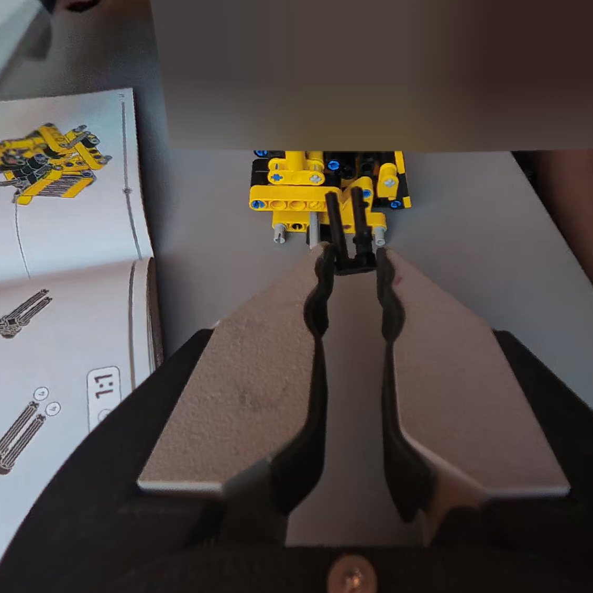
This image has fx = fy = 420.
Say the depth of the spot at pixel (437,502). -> 6.8 centimetres
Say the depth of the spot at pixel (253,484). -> 6.8 centimetres
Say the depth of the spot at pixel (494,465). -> 6.3 centimetres
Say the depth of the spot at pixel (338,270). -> 14.9 centimetres
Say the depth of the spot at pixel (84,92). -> 25.7 centimetres
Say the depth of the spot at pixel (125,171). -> 21.5 centimetres
